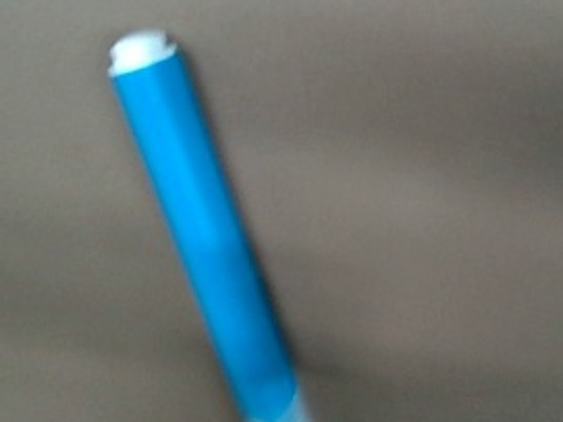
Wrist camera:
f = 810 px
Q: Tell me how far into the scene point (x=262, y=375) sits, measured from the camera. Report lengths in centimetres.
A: 20.5 centimetres
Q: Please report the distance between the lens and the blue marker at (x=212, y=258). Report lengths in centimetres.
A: 19.5 centimetres
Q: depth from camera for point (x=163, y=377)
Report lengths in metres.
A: 0.218 metres
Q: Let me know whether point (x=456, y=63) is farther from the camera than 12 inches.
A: no
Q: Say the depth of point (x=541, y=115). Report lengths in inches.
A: 7.1 inches
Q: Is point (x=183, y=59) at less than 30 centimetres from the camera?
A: yes
